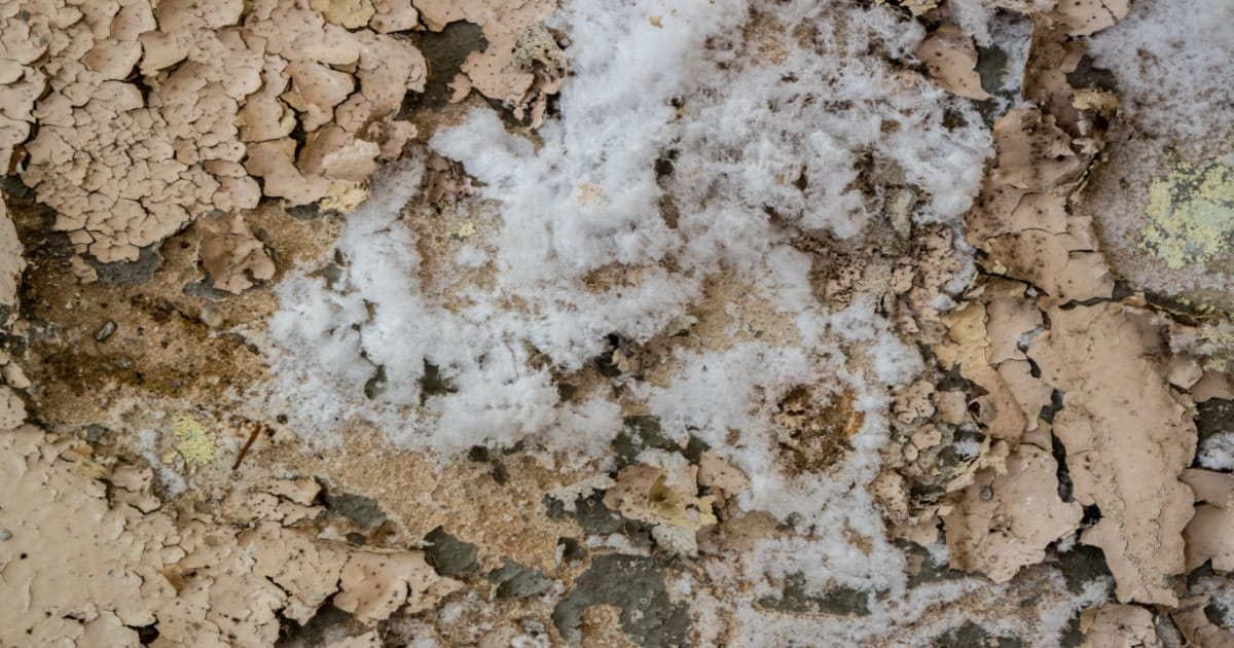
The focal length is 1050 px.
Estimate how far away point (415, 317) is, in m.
0.34
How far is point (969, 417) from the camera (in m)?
0.35
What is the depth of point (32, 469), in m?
0.32
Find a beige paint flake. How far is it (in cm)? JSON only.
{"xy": [1122, 440], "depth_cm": 34.5}
